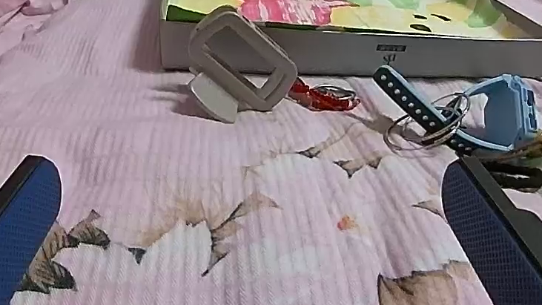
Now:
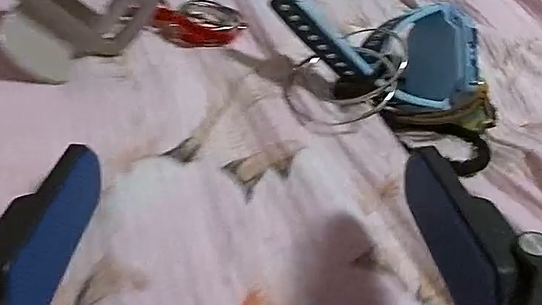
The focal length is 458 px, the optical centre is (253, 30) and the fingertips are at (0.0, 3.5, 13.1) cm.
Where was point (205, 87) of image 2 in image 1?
[327, 129]
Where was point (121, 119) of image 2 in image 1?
[271, 138]
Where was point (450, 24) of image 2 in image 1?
[511, 89]
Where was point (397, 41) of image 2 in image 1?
[468, 101]
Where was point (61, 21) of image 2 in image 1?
[233, 84]
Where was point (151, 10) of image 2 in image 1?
[292, 80]
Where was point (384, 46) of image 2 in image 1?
[457, 104]
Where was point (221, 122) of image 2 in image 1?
[336, 144]
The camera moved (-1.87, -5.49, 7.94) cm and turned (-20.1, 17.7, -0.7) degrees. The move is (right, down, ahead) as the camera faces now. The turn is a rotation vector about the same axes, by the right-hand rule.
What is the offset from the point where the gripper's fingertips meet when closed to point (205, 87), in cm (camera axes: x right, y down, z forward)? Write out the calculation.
Match in image 1: (327, 129)
Lens distortion: small
Corrected for the turn = (327, 129) rotated by (20.1, -17.7, 0.7) degrees = (183, -35)
Parallax in y = -35 - 87 = -122 px
Pixels from centre = -35 - 30 = -65 px
Depth = (focal length · move down - pixels from centre · move ahead) / parallax = (458 · (-5.49) - (-65) · 7.94) / (-122) = (-2514.42 - (-516.1)) / (-122) = -1998.32 / (-122) = 16.4 cm
Right of the camera = (x - centre x) · depth / focal length = (205 - 253) · 16.4 / 458 = -1.7 cm
Down from the camera = (y - centre y) · depth / focal length = (87 - 30) · 16.4 / 458 = 2.0 cm
Offset = (right, down, depth) - fingertips = (-1.7, 2.0, 16.4) - (0.0, 3.5, 13.1) = (-1.7, -1.5, 3.3) cm
Between the fingers? no
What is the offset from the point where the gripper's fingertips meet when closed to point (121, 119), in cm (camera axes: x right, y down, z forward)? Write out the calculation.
Match in image 1: (271, 138)
Lens distortion: small
Corrected for the turn = (271, 138) rotated by (20.1, -17.7, 0.7) degrees = (126, -26)
Parallax in y = -26 - 119 = -145 px
Pixels from centre = -26 - 30 = -56 px
Depth = (focal length · move down - pixels from centre · move ahead) / parallax = (458 · (-5.49) - (-56) · 7.94) / (-145) = (-2514.42 - (-444.64)) / (-145) = -2069.78 / (-145) = 14.3 cm
Right of the camera ≈ -4.3 cm
Down from the camera ≈ 2.9 cm
Offset = (right, down, depth) - fingertips = (-4.3, 2.9, 14.3) - (0.0, 3.5, 13.1) = (-4.3, -0.6, 1.2) cm
Between the fingers? maybe
